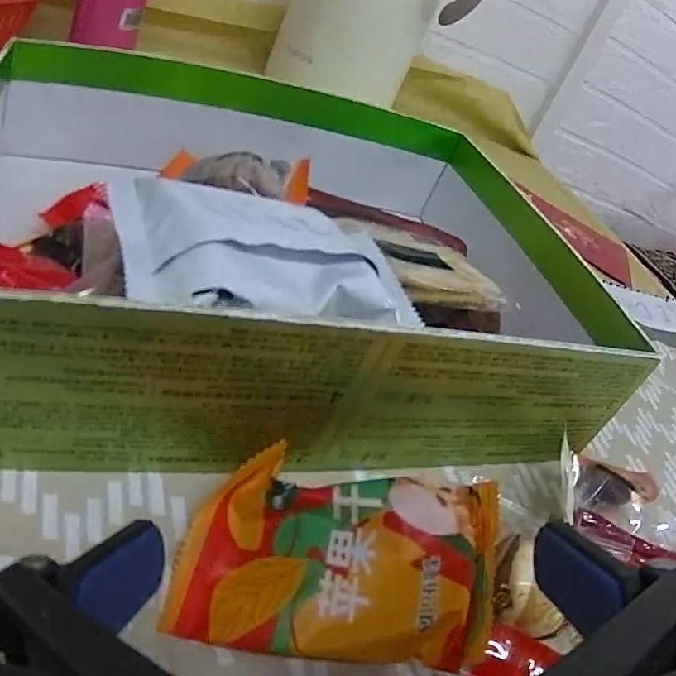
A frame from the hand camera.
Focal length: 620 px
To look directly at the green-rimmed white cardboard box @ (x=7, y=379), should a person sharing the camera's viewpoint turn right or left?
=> left
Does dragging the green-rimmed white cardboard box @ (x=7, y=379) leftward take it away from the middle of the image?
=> yes
